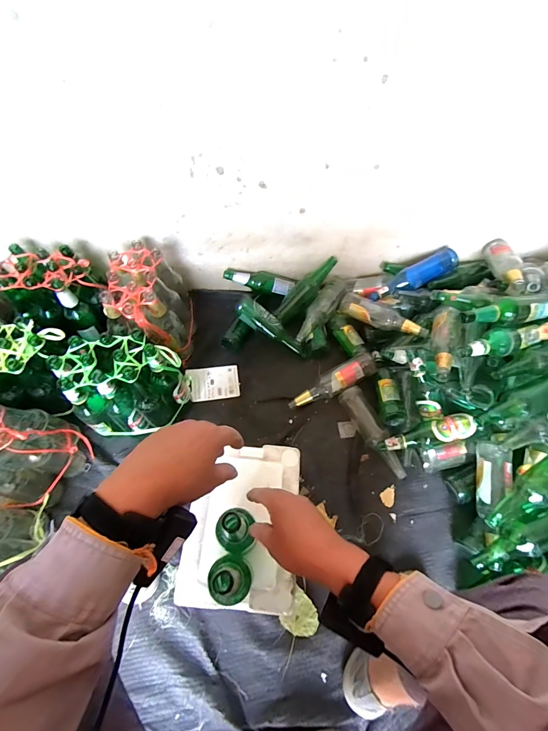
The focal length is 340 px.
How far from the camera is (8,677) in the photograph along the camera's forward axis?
0.23 metres

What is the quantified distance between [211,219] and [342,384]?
1.876 ft

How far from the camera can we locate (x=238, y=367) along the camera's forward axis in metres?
1.02

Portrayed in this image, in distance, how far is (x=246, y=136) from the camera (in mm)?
749

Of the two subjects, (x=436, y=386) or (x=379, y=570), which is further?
(x=436, y=386)

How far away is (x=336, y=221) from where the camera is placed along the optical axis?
92.7cm

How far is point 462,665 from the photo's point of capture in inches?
10.98

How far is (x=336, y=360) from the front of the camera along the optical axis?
1040mm

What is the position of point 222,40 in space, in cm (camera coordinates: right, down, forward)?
(-9.2, -58.0, 60.0)

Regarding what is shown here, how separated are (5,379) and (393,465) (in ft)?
3.17

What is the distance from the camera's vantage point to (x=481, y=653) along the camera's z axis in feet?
0.89

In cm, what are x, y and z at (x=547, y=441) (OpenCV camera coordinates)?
(56.2, 15.5, 69.5)

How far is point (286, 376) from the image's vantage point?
1021 mm

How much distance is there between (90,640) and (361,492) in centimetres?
71.1

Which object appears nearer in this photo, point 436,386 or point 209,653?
point 209,653

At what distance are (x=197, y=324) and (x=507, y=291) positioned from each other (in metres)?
0.88

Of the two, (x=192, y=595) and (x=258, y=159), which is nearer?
(x=192, y=595)

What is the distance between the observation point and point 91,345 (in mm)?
772

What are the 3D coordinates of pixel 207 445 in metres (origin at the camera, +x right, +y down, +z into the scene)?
(-0.070, 0.084, 0.356)

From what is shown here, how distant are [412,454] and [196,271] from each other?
816mm

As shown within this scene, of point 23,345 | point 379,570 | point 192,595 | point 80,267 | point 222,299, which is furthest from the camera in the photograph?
point 222,299

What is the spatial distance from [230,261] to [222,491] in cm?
66.5

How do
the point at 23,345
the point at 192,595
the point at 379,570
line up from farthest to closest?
the point at 23,345
the point at 192,595
the point at 379,570
